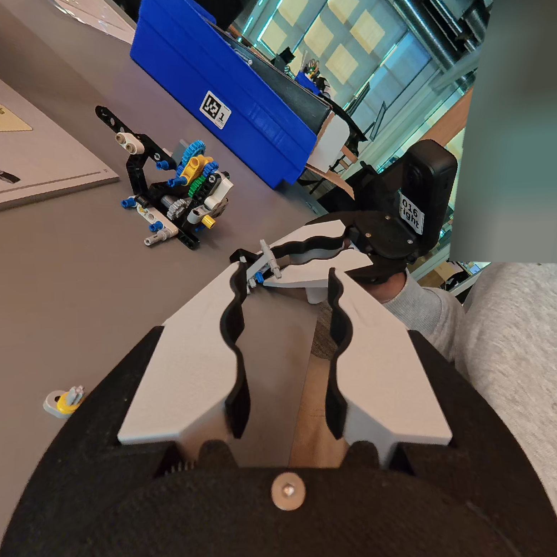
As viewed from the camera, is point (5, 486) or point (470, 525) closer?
point (470, 525)

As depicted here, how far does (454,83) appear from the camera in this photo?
475.7 cm

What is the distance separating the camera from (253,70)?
1.322 feet

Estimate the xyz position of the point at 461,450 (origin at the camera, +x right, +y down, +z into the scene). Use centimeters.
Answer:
(3.8, 3.6, 5.6)

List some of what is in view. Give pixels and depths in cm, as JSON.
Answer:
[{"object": "blue bin", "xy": [210, 74], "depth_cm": 41.8}]

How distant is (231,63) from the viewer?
0.403m

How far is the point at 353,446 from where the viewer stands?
0.058 metres

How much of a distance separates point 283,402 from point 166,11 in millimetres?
491

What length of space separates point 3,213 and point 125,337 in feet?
0.282

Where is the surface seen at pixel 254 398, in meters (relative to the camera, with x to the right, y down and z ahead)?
(-0.014, 0.074, 0.174)

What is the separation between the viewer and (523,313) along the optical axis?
0.750 feet

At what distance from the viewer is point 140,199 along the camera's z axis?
20.9cm

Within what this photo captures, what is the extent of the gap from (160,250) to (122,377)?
0.146 metres

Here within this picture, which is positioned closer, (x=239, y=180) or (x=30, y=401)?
(x=30, y=401)

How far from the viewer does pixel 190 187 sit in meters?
0.223

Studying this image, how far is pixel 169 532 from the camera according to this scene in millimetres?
44

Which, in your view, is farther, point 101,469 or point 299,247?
point 299,247

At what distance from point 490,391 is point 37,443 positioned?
0.880ft
